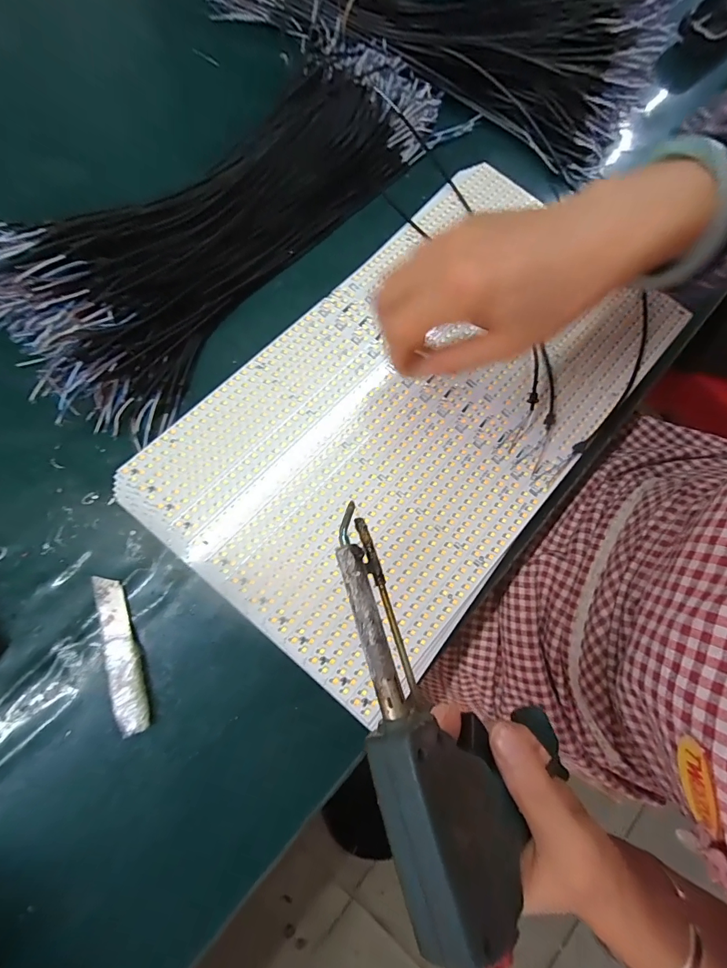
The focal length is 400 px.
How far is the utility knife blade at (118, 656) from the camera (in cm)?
26.9
